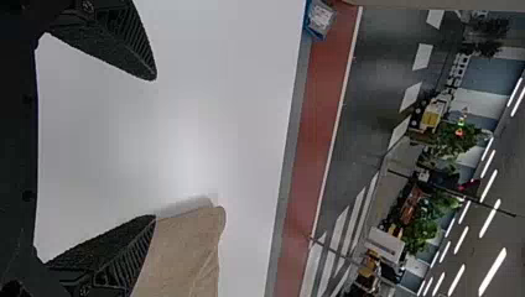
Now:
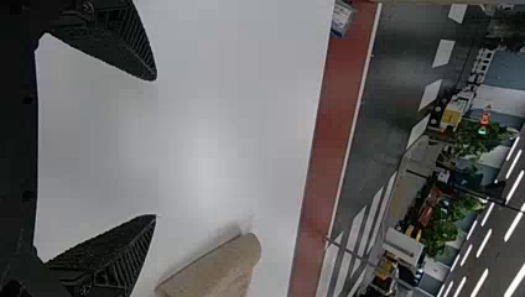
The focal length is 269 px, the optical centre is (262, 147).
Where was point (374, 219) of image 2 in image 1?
[357, 219]
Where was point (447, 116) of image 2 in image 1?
[427, 118]
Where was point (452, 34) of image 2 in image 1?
[430, 38]
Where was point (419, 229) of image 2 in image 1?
[400, 228]
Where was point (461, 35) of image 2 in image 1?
[438, 40]
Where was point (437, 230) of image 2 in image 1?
[418, 228]
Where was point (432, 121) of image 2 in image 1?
[413, 123]
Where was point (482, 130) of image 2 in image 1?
[459, 131]
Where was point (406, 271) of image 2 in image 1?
[388, 269]
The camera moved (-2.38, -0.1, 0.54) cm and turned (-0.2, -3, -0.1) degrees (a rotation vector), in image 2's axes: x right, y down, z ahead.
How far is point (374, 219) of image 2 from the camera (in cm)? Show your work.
Match in image 1: (357, 219)
Lens distortion: small
With the camera's turn undone = (357, 219) rotated by (0.2, 3, 0.1) degrees = (373, 220)
Parallax in x = 373 - 374 = -1 px, too small to triangulate
Depth by eye ~ 581.4 cm
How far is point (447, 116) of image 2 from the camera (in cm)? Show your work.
Match in image 1: (427, 118)
Lens distortion: small
With the camera's turn undone = (427, 118) rotated by (0.2, 3, 0.1) degrees = (447, 116)
Parallax in x = 447 - 447 = 0 px, too small to triangulate
Depth by eye ~ 727.6 cm
